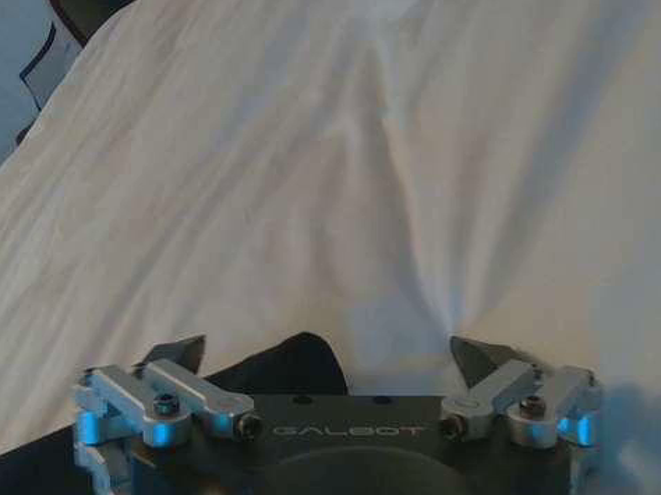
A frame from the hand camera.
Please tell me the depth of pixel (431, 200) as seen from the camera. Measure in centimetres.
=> 23 centimetres or so.
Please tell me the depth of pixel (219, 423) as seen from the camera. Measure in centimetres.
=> 13 centimetres or so.
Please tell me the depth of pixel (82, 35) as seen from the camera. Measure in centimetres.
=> 270 centimetres or so.
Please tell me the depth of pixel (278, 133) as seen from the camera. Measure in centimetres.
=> 37 centimetres or so.
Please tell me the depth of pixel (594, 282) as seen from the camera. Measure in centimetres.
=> 16 centimetres or so.
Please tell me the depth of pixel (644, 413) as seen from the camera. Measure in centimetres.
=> 14 centimetres or so.
